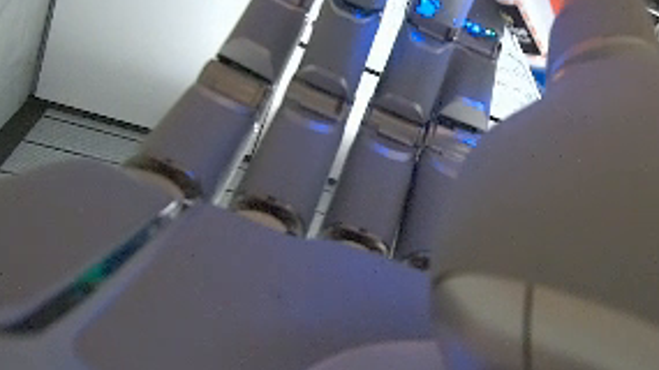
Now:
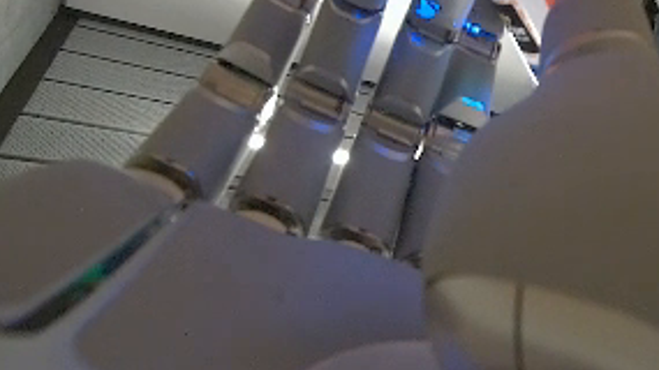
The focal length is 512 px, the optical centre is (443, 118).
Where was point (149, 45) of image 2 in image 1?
[116, 138]
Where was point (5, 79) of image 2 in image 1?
out of view
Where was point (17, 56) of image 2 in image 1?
out of view
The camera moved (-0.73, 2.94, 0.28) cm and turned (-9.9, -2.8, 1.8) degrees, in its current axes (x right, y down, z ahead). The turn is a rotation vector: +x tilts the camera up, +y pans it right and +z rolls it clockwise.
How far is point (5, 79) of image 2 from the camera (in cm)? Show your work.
Match in image 1: out of view, so can't triangulate
Estimated depth ≈ 168.4 cm
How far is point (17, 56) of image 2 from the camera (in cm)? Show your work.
Match in image 1: out of view, so can't triangulate
Estimated depth ≈ 174.1 cm
